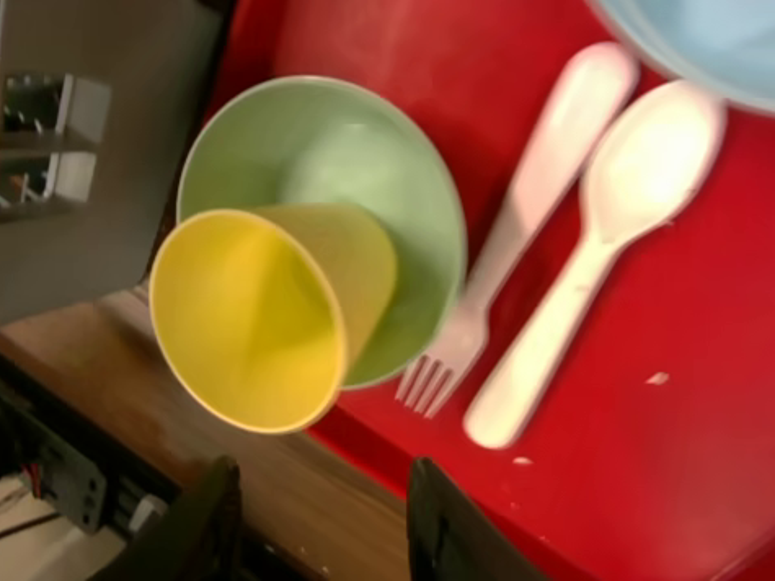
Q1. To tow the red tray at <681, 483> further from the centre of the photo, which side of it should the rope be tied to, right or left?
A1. right

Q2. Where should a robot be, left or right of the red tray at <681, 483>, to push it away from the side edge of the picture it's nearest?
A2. right

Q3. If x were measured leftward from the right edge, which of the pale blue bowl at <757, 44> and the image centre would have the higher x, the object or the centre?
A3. the centre

